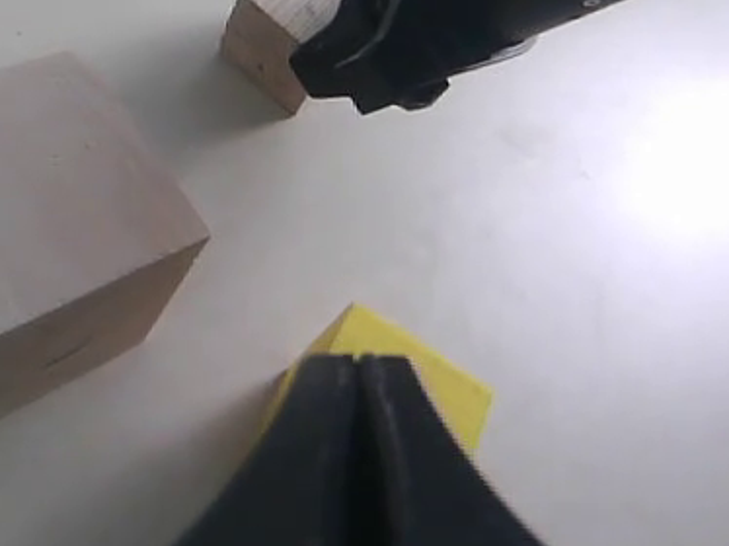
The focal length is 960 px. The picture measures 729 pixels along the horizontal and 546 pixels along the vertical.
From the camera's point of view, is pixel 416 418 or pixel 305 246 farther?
pixel 305 246

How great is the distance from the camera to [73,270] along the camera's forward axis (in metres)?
0.27

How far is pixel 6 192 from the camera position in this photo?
0.28m

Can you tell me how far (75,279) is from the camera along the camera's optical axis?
273mm

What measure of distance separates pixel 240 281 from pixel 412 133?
137mm

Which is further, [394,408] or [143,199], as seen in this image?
[143,199]

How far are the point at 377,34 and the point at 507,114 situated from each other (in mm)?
169

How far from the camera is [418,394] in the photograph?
0.11 meters

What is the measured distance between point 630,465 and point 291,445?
371mm

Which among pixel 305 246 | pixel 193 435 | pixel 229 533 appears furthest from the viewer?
pixel 305 246

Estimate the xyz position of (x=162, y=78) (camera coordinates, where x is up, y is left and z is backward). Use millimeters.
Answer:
(87, 91, -426)

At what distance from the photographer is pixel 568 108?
54.6cm

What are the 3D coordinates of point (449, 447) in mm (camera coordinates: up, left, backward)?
(-17, -8, -95)

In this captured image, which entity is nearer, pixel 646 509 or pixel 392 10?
pixel 392 10

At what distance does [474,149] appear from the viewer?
494mm

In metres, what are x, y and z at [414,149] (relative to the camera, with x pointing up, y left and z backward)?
(0.062, -0.025, -0.474)

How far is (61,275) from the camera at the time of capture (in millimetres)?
271

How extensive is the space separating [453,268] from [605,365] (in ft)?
0.28

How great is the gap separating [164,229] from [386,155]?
0.624 feet

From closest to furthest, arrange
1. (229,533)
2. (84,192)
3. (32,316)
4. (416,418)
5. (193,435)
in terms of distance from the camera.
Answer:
(229,533)
(416,418)
(32,316)
(84,192)
(193,435)

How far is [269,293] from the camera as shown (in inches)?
15.59

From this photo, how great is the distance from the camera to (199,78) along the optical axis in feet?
1.43

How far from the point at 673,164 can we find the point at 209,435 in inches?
13.29
